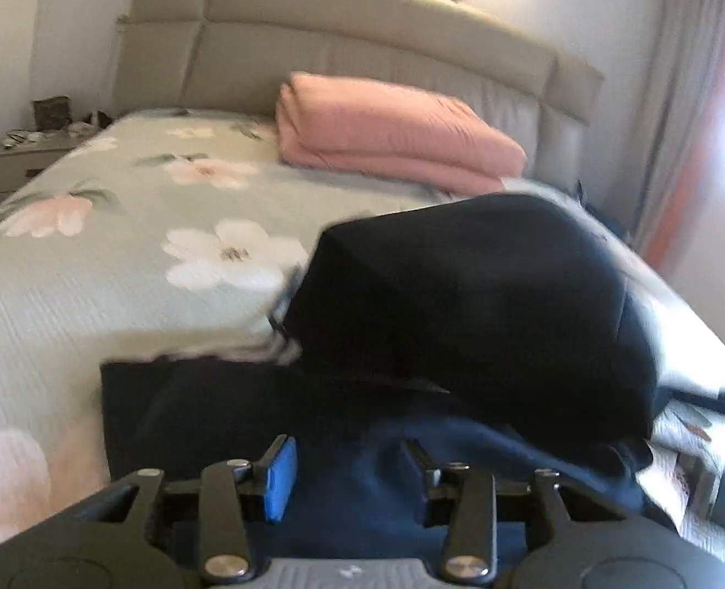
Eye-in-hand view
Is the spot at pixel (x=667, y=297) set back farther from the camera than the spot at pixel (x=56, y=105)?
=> Nope.
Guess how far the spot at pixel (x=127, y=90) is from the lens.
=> Approx. 1.152 meters.
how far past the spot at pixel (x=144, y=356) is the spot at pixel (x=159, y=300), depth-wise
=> Approx. 0.072 meters.
